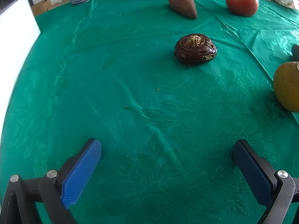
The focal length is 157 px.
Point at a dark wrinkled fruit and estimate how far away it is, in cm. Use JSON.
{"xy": [195, 49], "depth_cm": 15.1}
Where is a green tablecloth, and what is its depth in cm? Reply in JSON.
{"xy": [131, 85], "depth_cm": 14.7}
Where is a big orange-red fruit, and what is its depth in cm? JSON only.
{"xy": [242, 1], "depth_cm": 22.3}
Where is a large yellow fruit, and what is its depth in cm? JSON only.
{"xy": [295, 86], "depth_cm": 10.5}
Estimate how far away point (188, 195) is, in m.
0.091
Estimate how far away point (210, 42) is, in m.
0.155
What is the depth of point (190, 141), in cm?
11.5
